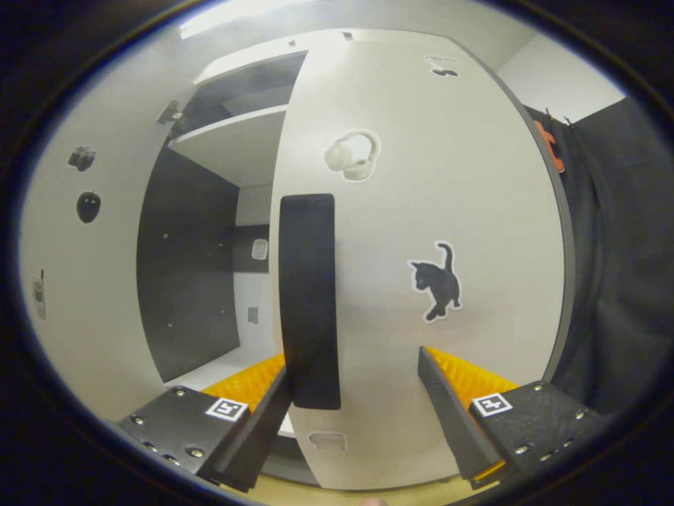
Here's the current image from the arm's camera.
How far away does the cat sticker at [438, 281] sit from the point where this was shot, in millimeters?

From where the picture was taken, the cat sticker at [438, 281] is about 145 mm away.

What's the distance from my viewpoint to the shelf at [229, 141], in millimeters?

The distance between the lens and the shelf at [229, 141] is 300 mm.

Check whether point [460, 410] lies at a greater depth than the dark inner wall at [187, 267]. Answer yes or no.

no

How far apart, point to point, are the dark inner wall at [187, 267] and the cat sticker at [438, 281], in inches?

distance from the dark inner wall at [187, 267] to the cat sticker at [438, 281] is roughly 15.4 in

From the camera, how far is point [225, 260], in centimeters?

Looking through the camera, point [225, 260] is about 46.5 cm away.

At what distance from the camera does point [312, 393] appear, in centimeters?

Relative to the camera, point [312, 393] sits at a depth of 11.2 cm.

